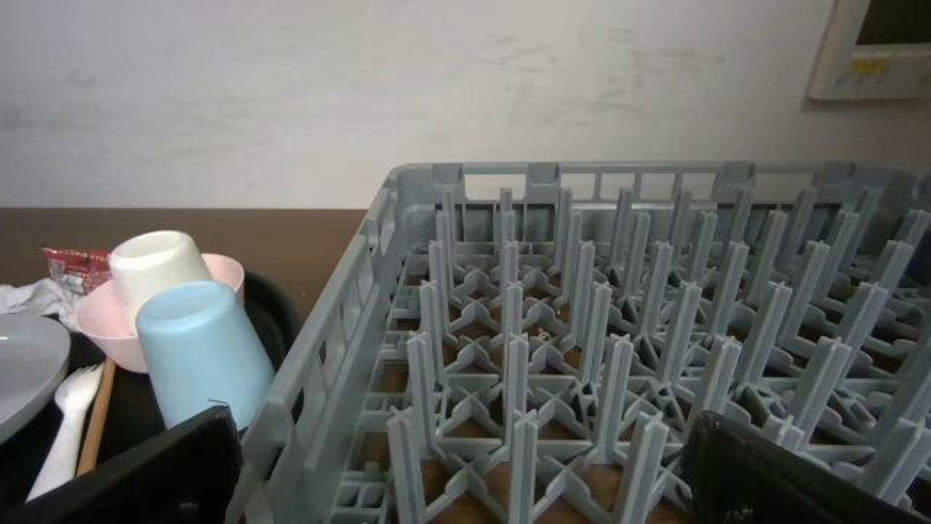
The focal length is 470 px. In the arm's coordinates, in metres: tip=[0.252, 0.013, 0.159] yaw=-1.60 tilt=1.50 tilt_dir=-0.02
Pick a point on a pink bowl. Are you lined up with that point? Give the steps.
Pink bowl: pixel (102, 318)
Where the gripper would land if lowered vertically: below the image
Offset right in the image ≈ -0.287 m
Offset up in the image ≈ 0.230 m
Image right, in the arm's axes = (cos(yaw), sin(yaw)) = (cos(-1.60), sin(-1.60)) = (-0.029, -1.000)
Image up, in the arm's axes = (-sin(yaw), cos(yaw)) = (1.000, -0.029)
Move = offset right × image right + offset up × image up = -0.287 × (-0.029, -1.000) + 0.230 × (1.000, -0.029) = (0.238, 0.280) m
New position = tip + move = (0.252, 0.013) + (0.238, 0.280) = (0.490, 0.293) m
Distance to move = √(0.238² + 0.280²) = 0.367 m
Lined up (within 0.02 m)? 0.367 ≥ 0.02, so no
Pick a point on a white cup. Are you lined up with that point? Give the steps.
White cup: pixel (156, 261)
Where the gripper would land if lowered vertically: below the image
Offset right in the image ≈ -0.230 m
Offset up in the image ≈ 0.235 m
Image right, in the arm's axes = (cos(yaw), sin(yaw)) = (cos(-1.60), sin(-1.60)) = (-0.029, -1.000)
Image up, in the arm's axes = (-sin(yaw), cos(yaw)) = (1.000, -0.029)
Move = offset right × image right + offset up × image up = -0.230 × (-0.029, -1.000) + 0.235 × (1.000, -0.029) = (0.242, 0.223) m
New position = tip + move = (0.252, 0.013) + (0.242, 0.223) = (0.494, 0.236) m
Distance to move = √(0.242² + 0.223²) = 0.329 m
Lined up (within 0.02 m)? 0.329 ≥ 0.02, so no
